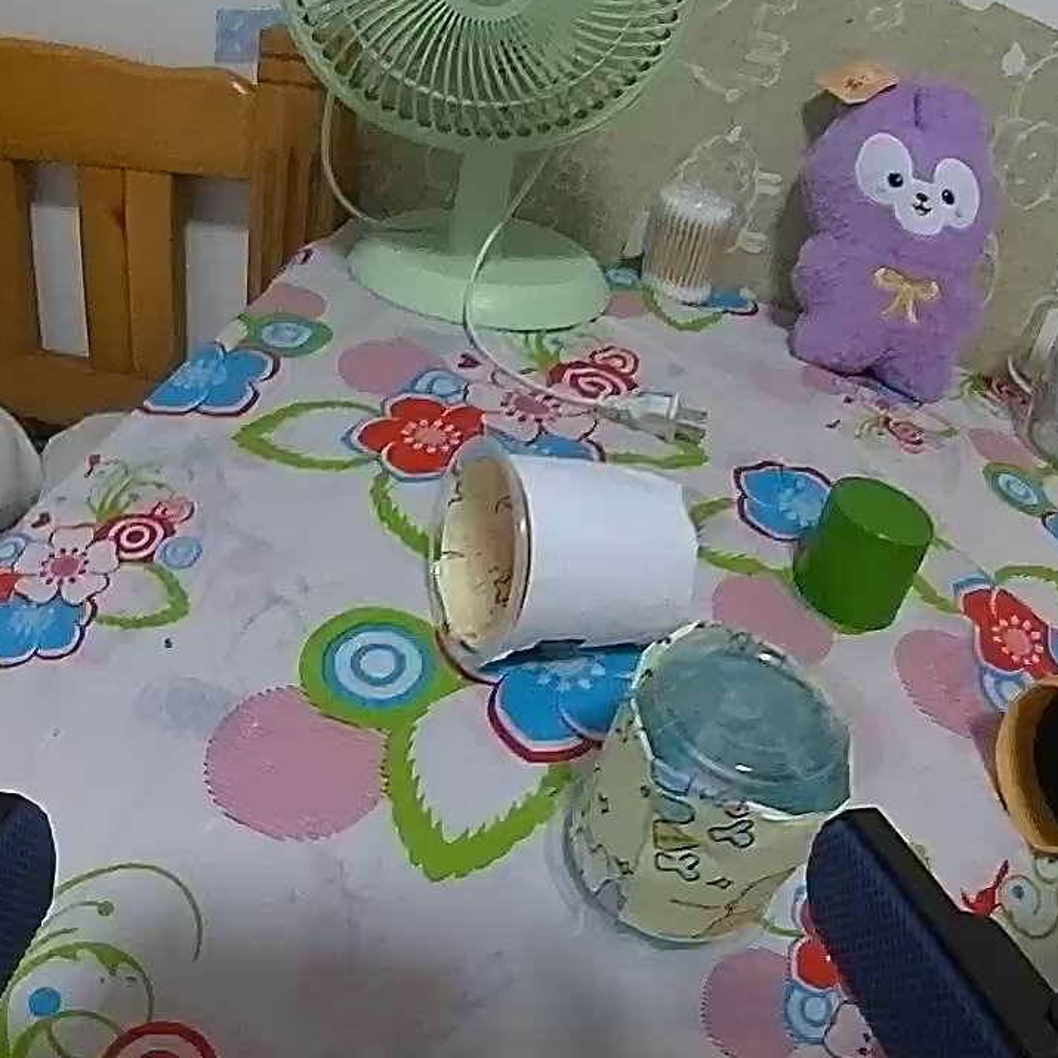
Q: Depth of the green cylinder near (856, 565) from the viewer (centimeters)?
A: around 34.4 cm
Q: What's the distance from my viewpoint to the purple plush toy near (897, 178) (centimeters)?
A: around 50.2 cm
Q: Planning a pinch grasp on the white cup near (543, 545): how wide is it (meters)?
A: around 0.060 m
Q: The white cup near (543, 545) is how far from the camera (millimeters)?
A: around 281 mm
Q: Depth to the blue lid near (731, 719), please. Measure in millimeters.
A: around 219 mm
